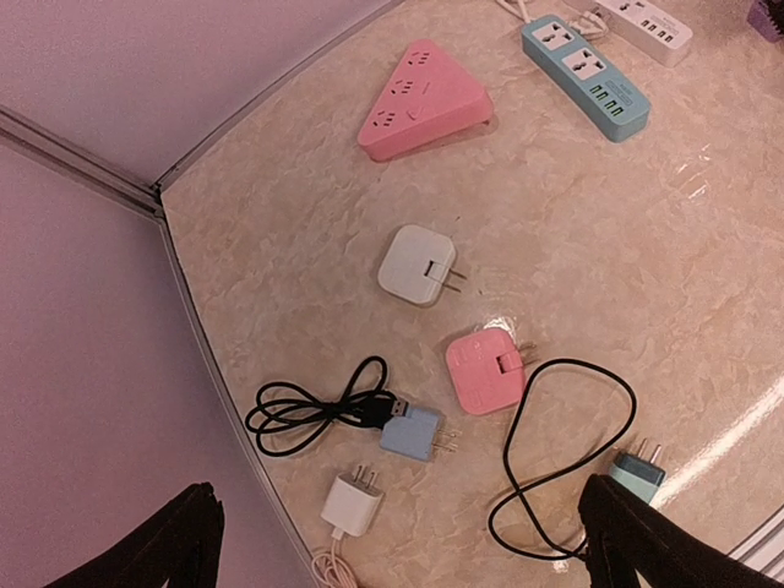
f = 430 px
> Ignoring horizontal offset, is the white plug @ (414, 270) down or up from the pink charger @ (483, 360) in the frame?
up
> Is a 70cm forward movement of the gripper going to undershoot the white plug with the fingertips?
No
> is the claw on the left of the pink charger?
Yes
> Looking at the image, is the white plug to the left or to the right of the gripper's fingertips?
right
